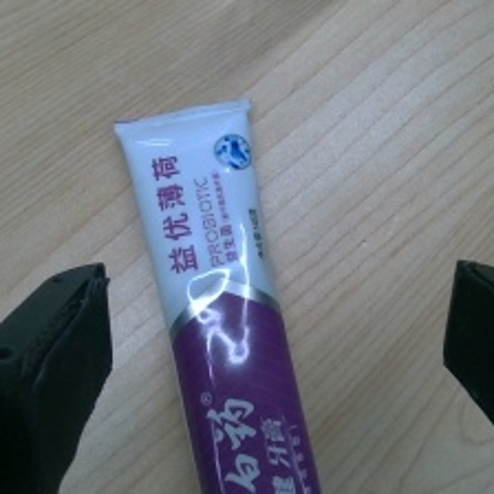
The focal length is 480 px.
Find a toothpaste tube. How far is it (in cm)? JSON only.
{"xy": [186, 146], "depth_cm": 15.0}
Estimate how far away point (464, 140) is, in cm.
16.3
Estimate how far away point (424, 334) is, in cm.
15.3
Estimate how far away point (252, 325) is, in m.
0.135
